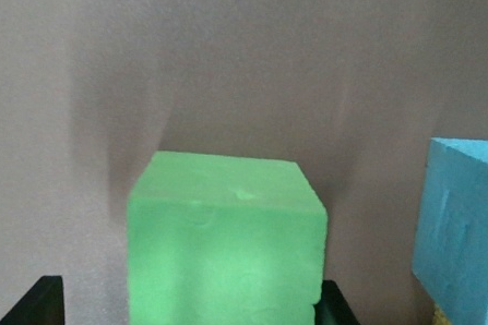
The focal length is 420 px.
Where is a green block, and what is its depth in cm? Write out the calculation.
Pixel: (228, 230)
Endpoints: (128, 263), (322, 275)
Span in the image = sqrt((322 - 128)^2 + (275 - 263)^2) = 194 px
True span: about 5.8 cm
Distance from the camera = focal length * true span / span in the image = 420 * 5.8 / 194 = 12.6 cm
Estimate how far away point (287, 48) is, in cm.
16.9
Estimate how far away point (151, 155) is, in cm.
17.9
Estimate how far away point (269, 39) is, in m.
0.169
